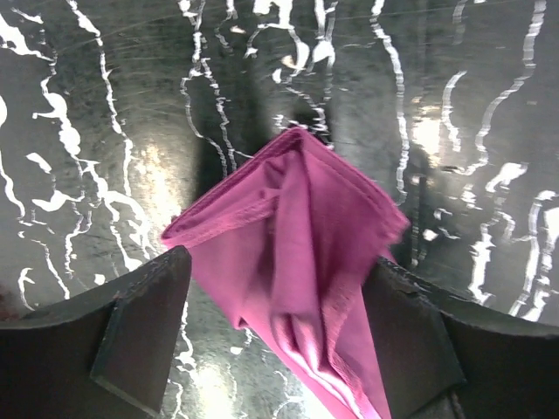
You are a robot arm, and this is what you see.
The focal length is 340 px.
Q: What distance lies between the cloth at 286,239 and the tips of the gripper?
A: 1.3 centimetres.
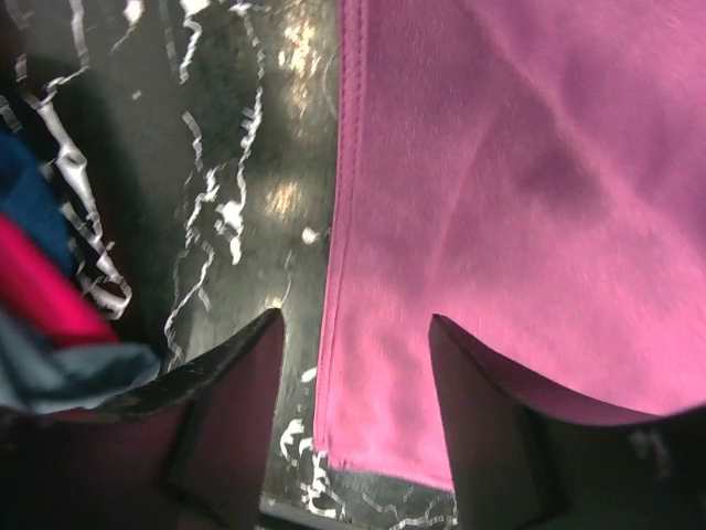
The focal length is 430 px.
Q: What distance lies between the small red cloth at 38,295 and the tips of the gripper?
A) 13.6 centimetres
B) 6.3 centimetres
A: A
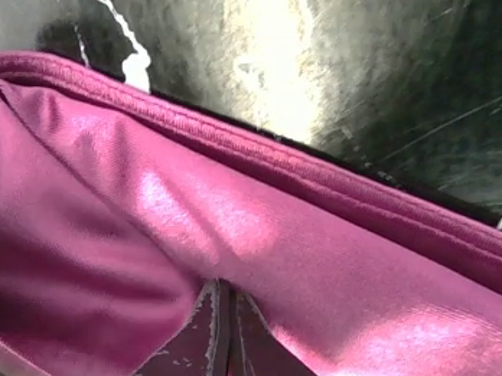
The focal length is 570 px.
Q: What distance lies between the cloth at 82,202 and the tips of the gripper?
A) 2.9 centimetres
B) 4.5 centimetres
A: B
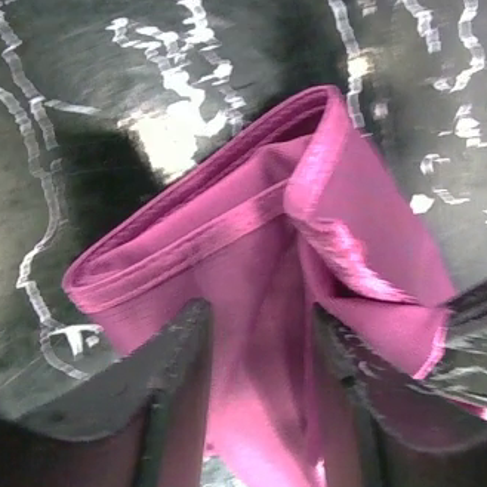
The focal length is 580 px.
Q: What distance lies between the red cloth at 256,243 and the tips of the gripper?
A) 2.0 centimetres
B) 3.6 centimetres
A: A
